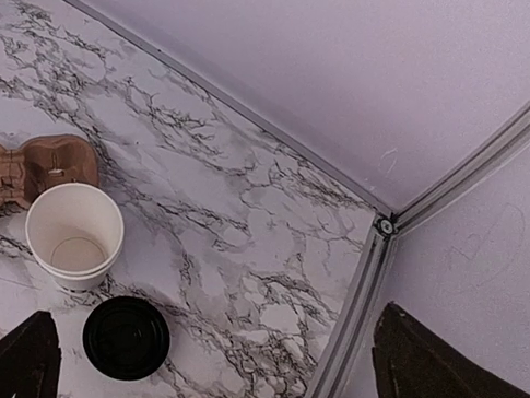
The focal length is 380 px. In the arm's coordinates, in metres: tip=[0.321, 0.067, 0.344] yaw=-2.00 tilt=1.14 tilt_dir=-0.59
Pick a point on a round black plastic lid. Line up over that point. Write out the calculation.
Round black plastic lid: pixel (127, 331)
Going straight down, the gripper lands at: (119, 376)
Offset right in the picture ≈ 0.007 m
Offset up in the picture ≈ 0.050 m
Picture right, in the arm's axes = (cos(yaw), sin(yaw)) = (cos(-2.00), sin(-2.00)) = (-0.416, -0.909)
Picture up, in the arm's axes = (-sin(yaw), cos(yaw)) = (0.909, -0.416)
Move = offset right × picture right + offset up × picture up = 0.007 × (-0.416, -0.909) + 0.050 × (0.909, -0.416) = (0.043, -0.027) m
New position = tip + move = (0.321, 0.067) + (0.043, -0.027) = (0.364, 0.040) m
Length of the move = √(0.043² + (-0.027)²) = 0.051 m
Lined up before the move (within 0.02 m)? 0.051 ≥ 0.02, so no
